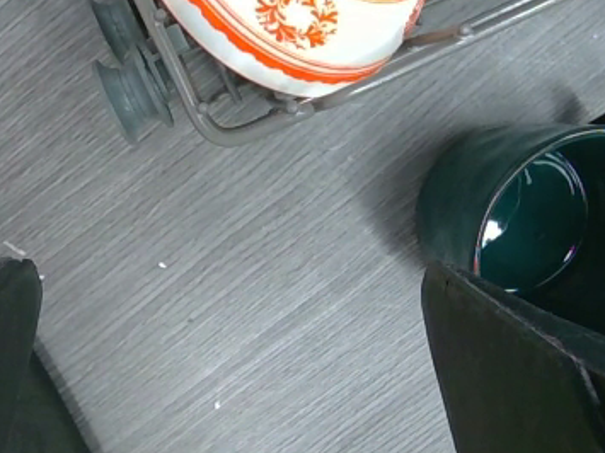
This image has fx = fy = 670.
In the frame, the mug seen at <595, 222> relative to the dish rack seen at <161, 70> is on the right.
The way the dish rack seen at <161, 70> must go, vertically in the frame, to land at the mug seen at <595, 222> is down.
